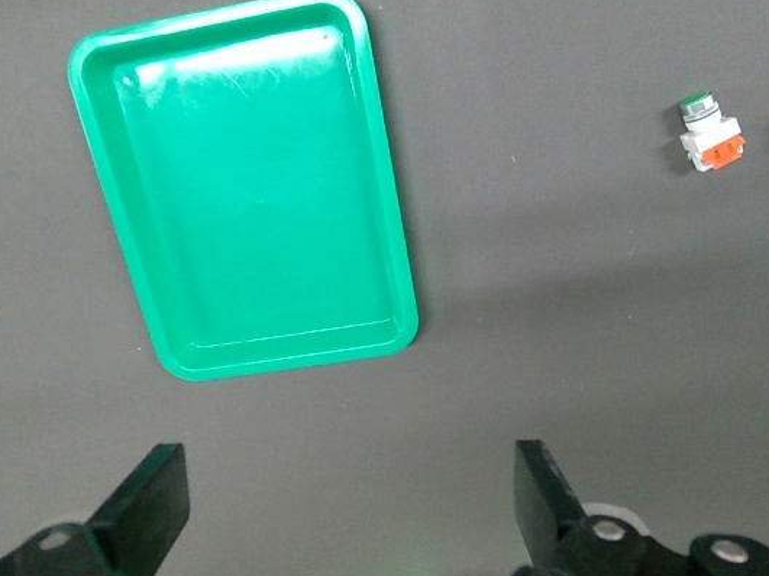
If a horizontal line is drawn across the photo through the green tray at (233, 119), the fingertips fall below it.
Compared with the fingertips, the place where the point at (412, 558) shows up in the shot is lower.
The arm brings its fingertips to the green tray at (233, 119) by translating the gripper 0.13 m to the left, 0.17 m up and 0.37 m forward.
